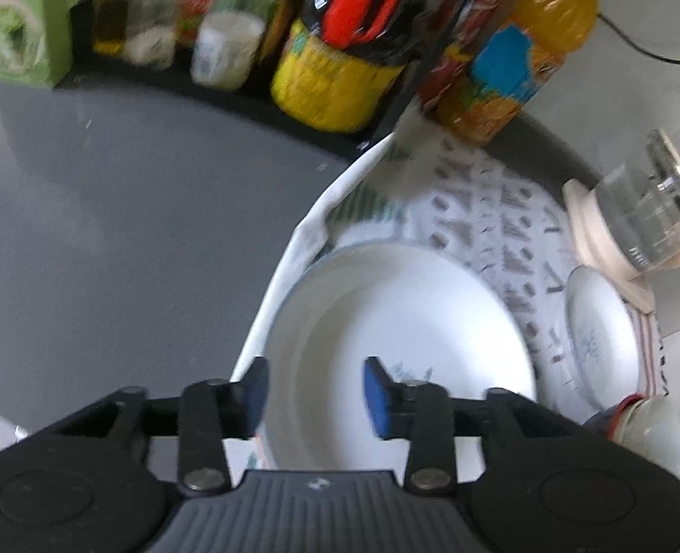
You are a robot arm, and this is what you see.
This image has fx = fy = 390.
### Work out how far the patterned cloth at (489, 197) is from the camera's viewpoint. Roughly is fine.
It's 42 centimetres away.

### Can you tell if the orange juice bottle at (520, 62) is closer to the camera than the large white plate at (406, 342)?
no

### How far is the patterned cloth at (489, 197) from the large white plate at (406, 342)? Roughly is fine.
They're about 23 centimetres apart.

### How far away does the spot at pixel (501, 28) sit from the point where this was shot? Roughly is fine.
About 33 centimetres.

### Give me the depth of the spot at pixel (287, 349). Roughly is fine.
I'd say 23 centimetres.

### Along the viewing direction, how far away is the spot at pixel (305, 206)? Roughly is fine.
31 centimetres, roughly.

